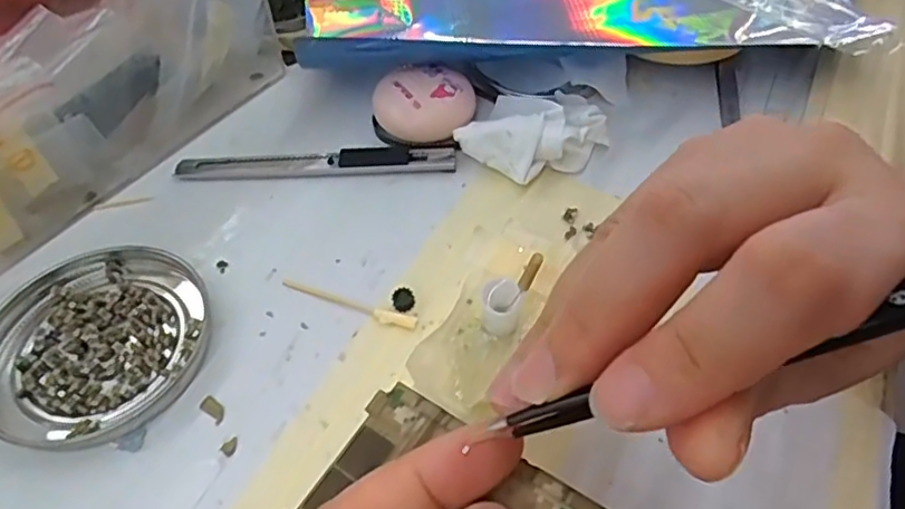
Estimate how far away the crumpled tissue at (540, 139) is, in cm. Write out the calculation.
Edges: (453, 138), (607, 132)
Actual size parallel to the image plane ~ 7.5 cm
Apparent size = sqrt((607 - 453)**2 + (138 - 132)**2) = 154 px
Focal length ~ 660 px
Depth = focal length * actual size / apparent size = 660 * 7.5 / 154 = 32.1 cm
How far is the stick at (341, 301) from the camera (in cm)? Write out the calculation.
Edges: (285, 286), (417, 324)
Actual size parallel to the image plane ~ 5.5 cm
Apparent size = sqrt((417 - 285)**2 + (324 - 286)**2) = 137 px
Depth = focal length * actual size / apparent size = 660 * 5.5 / 137 = 26.5 cm
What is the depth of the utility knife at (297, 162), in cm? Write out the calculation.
Edges: (175, 168), (456, 157)
Actual size parallel to the image plane ~ 13.1 cm
Apparent size = sqrt((456 - 175)**2 + (168 - 157)**2) = 281 px
Depth = focal length * actual size / apparent size = 660 * 13.1 / 281 = 30.8 cm
